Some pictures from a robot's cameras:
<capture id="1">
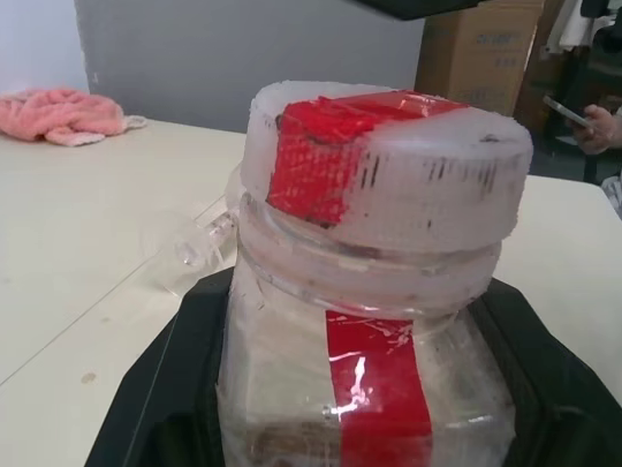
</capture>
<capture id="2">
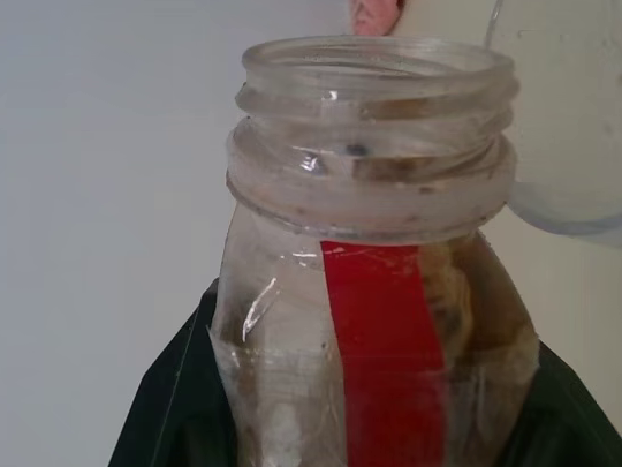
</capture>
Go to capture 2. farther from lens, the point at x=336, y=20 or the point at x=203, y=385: point at x=336, y=20
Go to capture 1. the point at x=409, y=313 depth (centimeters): 6
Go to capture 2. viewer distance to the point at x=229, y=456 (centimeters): 6
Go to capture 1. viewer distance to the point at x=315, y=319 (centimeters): 6
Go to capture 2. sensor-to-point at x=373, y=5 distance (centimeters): 60
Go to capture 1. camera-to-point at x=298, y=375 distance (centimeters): 6
